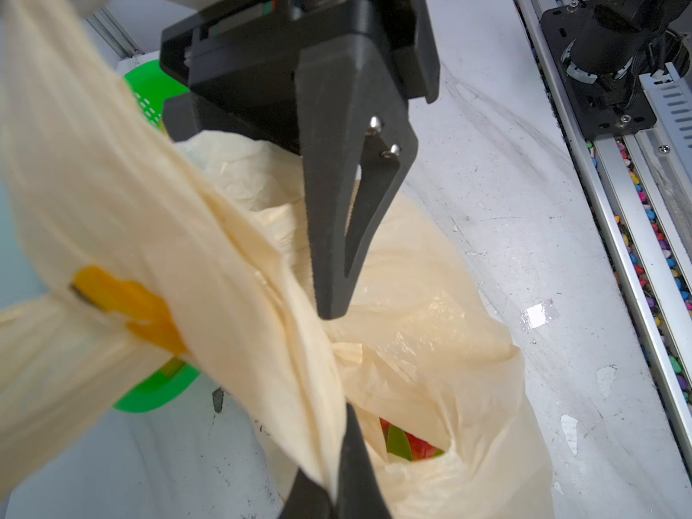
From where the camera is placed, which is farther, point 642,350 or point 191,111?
point 642,350

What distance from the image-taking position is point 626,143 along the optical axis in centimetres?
35.1

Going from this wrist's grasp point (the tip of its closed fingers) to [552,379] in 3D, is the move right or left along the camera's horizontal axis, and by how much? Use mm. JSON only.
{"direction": "right", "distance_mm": 204}

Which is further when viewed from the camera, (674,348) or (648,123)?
(648,123)

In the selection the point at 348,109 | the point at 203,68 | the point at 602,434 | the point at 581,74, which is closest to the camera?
the point at 348,109

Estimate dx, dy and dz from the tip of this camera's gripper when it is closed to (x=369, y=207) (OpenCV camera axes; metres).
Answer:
(0.013, -0.070, 0.026)

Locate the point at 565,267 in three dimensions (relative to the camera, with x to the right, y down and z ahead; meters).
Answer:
(0.234, 0.008, 0.319)

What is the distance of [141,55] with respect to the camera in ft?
1.80

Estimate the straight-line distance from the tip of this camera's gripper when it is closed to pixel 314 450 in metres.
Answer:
0.03

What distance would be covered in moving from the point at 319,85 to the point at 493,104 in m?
0.40

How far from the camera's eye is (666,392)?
28.1cm

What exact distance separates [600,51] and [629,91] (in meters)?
0.06

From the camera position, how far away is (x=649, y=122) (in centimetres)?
34.2

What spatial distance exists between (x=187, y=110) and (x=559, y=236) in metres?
0.37

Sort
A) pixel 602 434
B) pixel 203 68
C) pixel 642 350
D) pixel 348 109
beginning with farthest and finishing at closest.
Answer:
pixel 642 350 > pixel 602 434 > pixel 203 68 > pixel 348 109

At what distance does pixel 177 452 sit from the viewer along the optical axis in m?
0.33

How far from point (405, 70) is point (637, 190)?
38.3 cm

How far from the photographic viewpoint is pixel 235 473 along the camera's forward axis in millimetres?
312

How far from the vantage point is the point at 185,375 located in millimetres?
255

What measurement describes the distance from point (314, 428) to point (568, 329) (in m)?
0.33

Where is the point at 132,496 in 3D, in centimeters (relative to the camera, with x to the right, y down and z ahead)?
(-23.9, 24.7, 32.2)

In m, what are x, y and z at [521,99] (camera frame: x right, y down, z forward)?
(0.230, -0.197, 0.388)

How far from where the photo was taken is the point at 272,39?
3.43 inches

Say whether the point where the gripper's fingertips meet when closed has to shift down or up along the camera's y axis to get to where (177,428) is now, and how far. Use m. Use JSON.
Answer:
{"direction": "down", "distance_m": 0.134}

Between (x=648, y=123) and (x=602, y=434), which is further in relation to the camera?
(x=648, y=123)

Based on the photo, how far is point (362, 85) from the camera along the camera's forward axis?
0.08 meters

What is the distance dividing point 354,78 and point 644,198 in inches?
16.37
